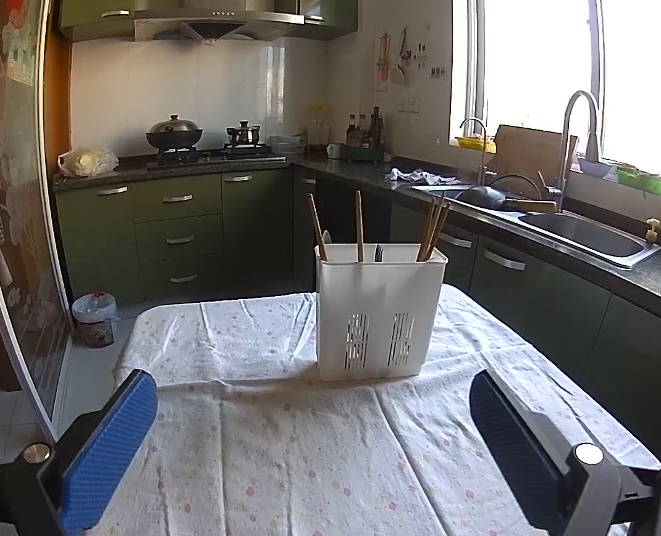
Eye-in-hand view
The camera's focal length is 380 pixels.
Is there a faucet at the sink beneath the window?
Yes, there is.
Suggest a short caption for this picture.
Chopstick holder on a kitchen table
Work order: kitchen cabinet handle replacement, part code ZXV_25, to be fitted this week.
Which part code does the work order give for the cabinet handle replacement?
The work order gives part code ZXV_25.
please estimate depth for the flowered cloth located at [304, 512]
~27.6 cm.
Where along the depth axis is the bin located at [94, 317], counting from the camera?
~155.2 cm.
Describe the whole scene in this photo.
A kitchen with green cabinets and a dark countertop surrounds a table covered in a floral cloth, with a white container of chopsticks and other utensils standing on it. Pots sit on the stove under a range hood, and a sink lies beneath a bright window on the right. Two gripper fingers reach in from the lower corners.
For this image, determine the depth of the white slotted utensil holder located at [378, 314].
~42.1 cm.
